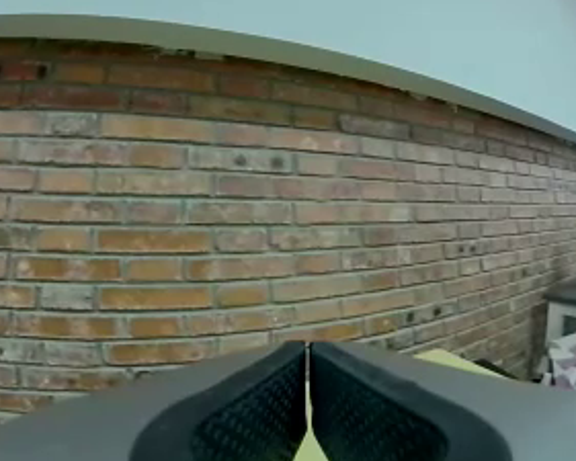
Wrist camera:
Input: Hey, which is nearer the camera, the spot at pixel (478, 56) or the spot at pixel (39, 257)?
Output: The spot at pixel (39, 257).
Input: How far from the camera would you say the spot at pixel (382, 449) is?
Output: 7.6 cm.
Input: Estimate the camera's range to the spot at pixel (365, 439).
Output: 8.3 cm.
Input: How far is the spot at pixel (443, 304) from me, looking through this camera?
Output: 86.5 cm.
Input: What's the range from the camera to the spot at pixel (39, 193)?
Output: 51.5 cm.
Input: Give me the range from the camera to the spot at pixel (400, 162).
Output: 79.5 cm.
